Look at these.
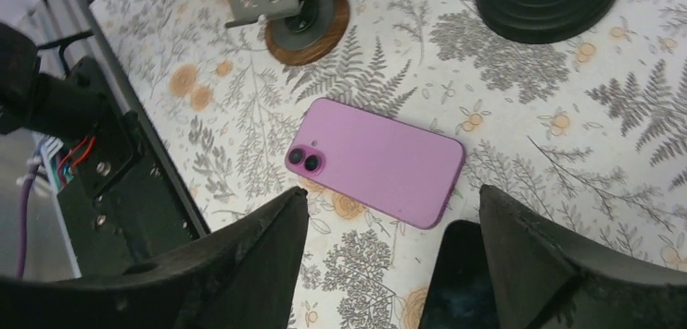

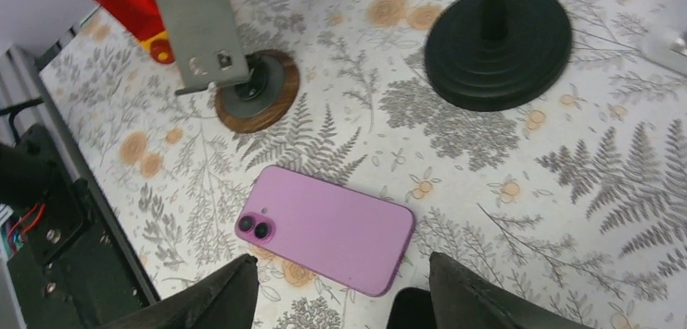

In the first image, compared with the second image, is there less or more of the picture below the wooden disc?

More.

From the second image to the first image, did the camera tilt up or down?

Down.

